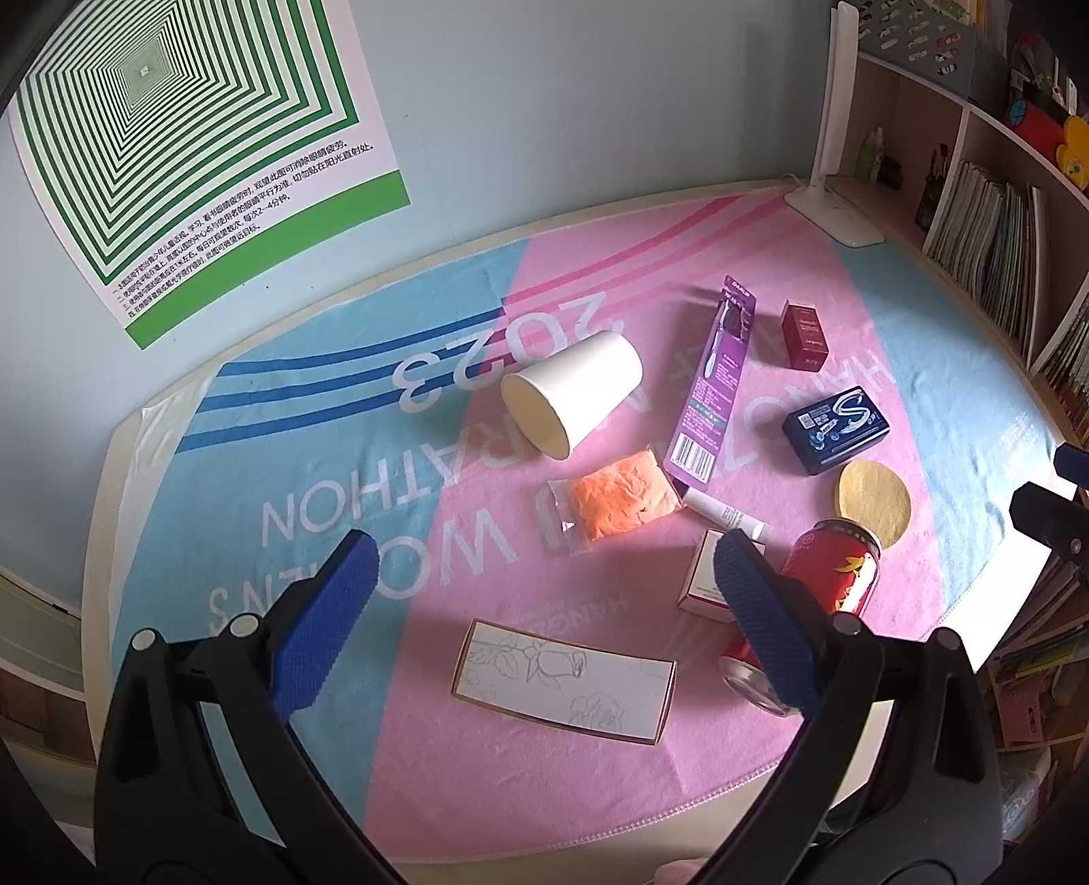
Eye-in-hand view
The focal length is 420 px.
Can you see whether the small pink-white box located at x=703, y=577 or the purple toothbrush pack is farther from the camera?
The purple toothbrush pack.

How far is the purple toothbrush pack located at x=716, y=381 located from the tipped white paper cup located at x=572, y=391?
Approx. 129 mm.

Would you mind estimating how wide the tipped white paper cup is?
Approx. 58 mm.

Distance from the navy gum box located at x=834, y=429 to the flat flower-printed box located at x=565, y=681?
Approx. 260 mm.

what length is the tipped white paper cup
Approx. 103 mm.

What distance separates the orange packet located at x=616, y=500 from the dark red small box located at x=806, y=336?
Approx. 226 mm.

